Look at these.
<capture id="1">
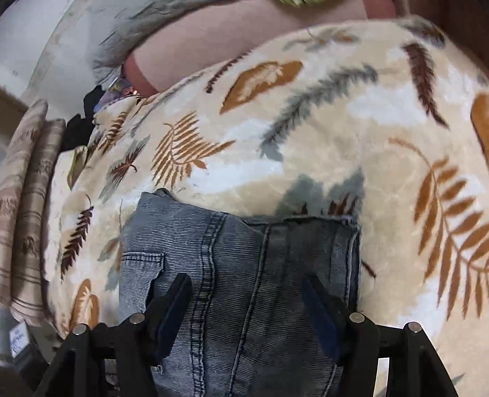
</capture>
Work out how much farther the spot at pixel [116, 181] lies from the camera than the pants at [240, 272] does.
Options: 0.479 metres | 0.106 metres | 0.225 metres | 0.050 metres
0.225 metres

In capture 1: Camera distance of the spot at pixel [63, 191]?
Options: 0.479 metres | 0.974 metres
0.479 metres

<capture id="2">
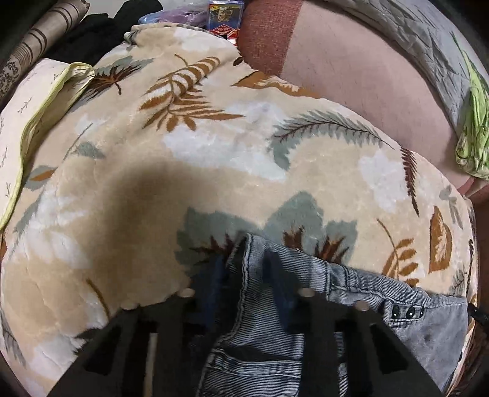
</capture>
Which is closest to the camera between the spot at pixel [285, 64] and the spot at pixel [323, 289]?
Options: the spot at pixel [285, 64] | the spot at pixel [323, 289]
the spot at pixel [323, 289]

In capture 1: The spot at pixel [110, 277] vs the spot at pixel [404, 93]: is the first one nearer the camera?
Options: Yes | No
No

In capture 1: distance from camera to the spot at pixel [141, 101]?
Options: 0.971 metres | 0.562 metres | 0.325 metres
0.562 metres

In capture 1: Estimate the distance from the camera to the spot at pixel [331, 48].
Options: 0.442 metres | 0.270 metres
0.270 metres

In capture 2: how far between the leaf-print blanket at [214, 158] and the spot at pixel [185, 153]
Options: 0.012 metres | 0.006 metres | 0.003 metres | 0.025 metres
0.025 metres

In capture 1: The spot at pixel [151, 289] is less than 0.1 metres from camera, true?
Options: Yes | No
No

